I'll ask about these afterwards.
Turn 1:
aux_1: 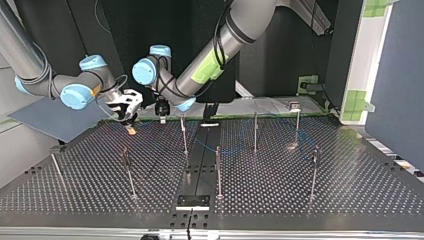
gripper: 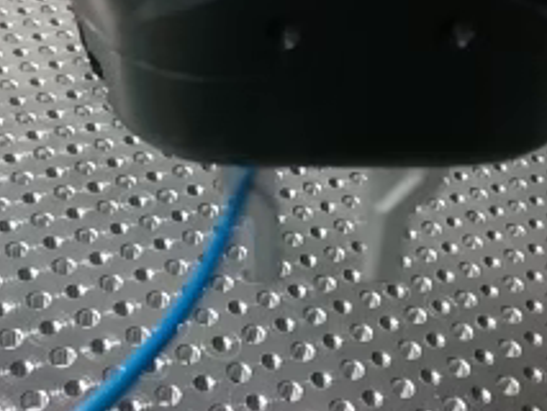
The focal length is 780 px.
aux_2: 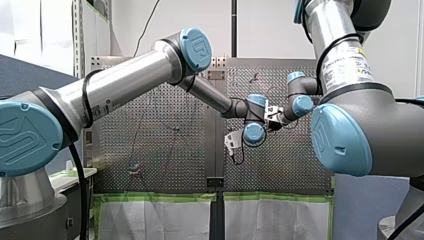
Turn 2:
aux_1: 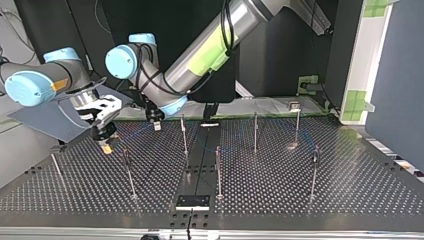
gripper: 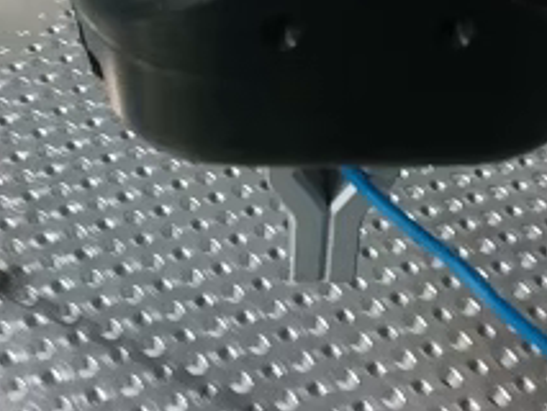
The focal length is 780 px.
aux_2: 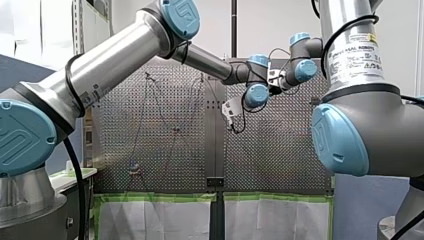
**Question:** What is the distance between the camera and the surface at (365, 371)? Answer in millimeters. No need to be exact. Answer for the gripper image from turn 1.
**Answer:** about 300 mm

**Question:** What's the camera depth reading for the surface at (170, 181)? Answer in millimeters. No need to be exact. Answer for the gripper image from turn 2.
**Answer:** about 393 mm

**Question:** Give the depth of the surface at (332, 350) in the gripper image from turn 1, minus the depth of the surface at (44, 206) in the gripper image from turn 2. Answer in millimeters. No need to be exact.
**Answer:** -68 mm

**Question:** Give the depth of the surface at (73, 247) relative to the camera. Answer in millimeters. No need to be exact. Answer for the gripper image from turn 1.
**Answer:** about 318 mm

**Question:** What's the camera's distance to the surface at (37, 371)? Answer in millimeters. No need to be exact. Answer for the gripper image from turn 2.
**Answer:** about 315 mm

